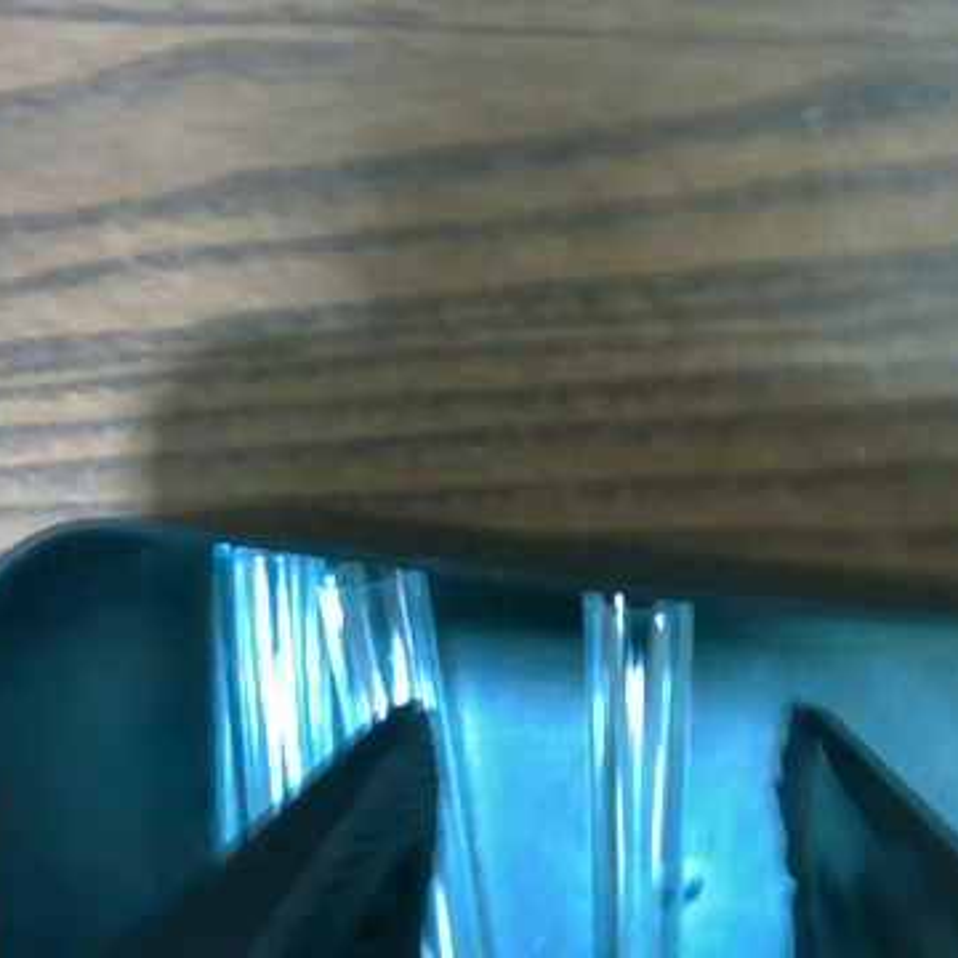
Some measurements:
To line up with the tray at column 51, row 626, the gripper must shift left.
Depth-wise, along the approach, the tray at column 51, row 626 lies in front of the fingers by 16 millimetres.
